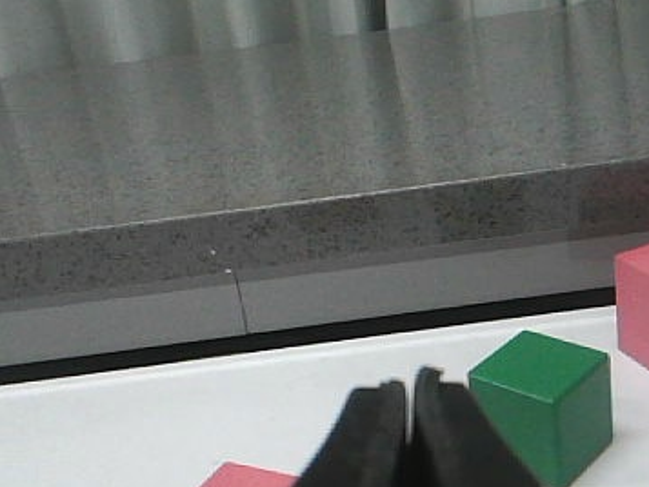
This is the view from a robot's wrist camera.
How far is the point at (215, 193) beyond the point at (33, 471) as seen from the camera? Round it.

8cm

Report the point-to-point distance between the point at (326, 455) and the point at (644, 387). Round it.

40cm

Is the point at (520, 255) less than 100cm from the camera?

yes

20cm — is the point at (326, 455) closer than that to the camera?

yes

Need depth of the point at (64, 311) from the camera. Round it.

57cm

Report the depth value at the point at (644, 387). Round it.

46cm

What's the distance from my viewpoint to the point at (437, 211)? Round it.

53cm

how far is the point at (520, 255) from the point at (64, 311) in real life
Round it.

29cm

